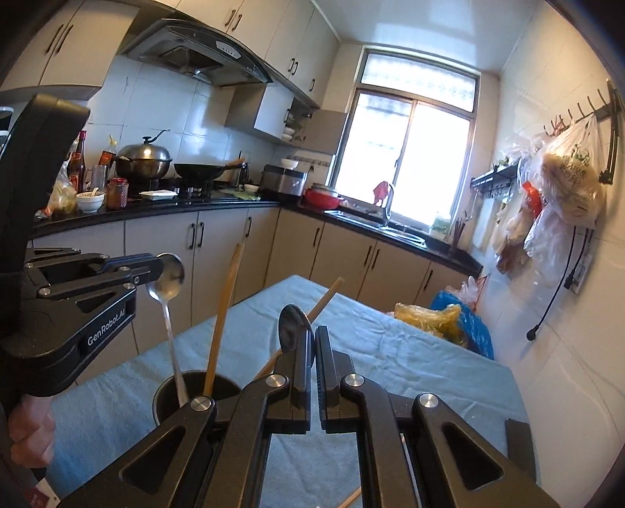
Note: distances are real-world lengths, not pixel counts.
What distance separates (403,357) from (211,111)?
1791mm

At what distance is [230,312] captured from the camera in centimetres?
43.7

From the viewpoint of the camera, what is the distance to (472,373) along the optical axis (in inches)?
16.58

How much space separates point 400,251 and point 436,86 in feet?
5.649

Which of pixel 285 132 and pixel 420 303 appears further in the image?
pixel 285 132

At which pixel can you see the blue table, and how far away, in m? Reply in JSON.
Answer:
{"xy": [410, 363], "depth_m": 0.427}

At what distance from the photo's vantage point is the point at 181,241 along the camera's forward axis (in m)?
0.989

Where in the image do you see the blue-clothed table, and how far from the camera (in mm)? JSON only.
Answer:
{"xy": [429, 375], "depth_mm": 400}

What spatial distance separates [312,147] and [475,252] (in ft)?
5.407

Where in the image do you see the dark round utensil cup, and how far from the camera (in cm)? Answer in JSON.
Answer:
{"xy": [166, 395], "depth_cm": 15.3}

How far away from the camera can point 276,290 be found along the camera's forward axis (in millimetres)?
572

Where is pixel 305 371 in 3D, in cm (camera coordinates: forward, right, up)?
(8.3, -0.1, -3.7)

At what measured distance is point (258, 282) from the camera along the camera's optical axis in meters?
1.833

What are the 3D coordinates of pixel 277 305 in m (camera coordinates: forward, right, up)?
(0.507, -0.066, -0.076)

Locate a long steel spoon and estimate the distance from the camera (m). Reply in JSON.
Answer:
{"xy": [169, 291], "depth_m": 0.178}

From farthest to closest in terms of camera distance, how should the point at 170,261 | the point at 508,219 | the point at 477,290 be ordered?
1. the point at 477,290
2. the point at 508,219
3. the point at 170,261

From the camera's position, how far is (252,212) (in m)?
1.415

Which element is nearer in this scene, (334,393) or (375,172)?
(334,393)

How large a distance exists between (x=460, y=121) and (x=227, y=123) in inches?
77.49

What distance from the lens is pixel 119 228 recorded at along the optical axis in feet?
2.179

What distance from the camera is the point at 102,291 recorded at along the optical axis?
0.086 meters
